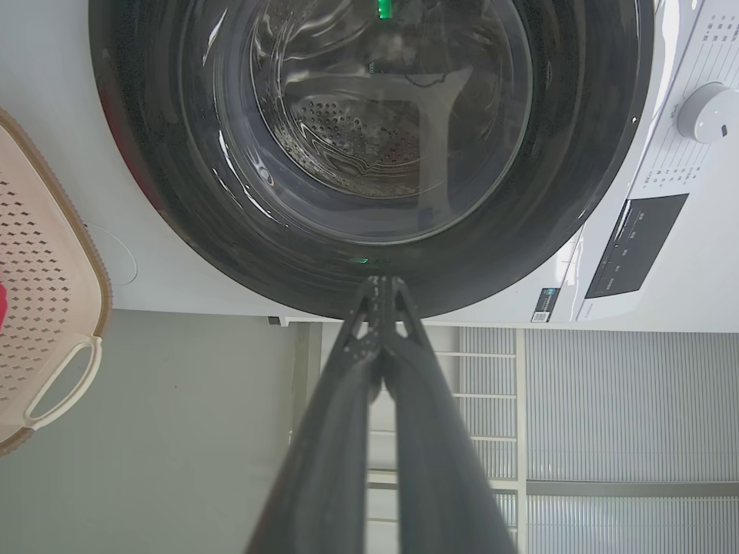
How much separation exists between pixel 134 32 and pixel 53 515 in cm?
68.6

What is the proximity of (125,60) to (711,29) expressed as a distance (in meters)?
0.557

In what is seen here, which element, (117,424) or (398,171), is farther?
(117,424)

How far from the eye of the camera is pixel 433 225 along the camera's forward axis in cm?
45.8

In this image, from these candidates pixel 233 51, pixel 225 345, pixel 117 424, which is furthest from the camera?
pixel 225 345

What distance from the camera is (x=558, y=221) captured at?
0.403 meters

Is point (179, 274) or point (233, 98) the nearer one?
point (233, 98)

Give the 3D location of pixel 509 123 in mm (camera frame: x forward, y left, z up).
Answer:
(378, -144, 159)

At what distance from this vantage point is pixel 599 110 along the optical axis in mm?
328

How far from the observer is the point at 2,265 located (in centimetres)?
46.8

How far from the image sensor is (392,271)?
463mm

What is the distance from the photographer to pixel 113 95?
36.9 cm

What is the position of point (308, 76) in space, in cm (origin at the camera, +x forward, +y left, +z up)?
(41.0, 6.8, 22.1)

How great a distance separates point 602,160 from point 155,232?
0.548 m

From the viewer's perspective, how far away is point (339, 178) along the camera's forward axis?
1.560ft

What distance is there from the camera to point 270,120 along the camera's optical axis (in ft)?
1.398

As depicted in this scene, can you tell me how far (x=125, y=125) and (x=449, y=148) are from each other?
1.124 feet

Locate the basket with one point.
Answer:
[45,270]
